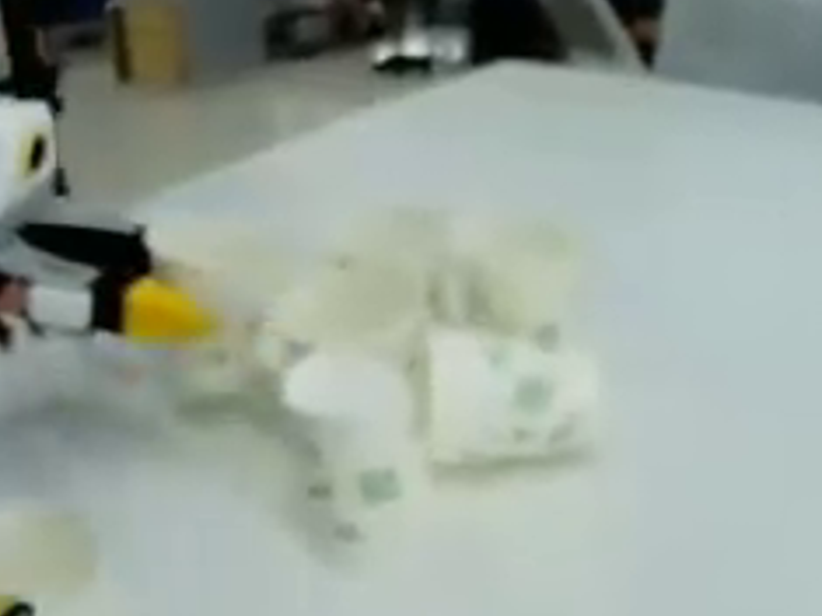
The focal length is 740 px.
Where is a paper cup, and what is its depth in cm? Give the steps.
Position in the image: (508, 400)
Opposite edges: (512, 337), (512, 460)
Apparent span = 460 - 337 = 123 px
Physical span: about 6.0 cm
Depth = focal length * physical span / apparent span = 740 * 6.0 / 123 = 36.1 cm
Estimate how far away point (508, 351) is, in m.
0.354
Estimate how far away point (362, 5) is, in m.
5.550
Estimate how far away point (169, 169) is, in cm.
345.2
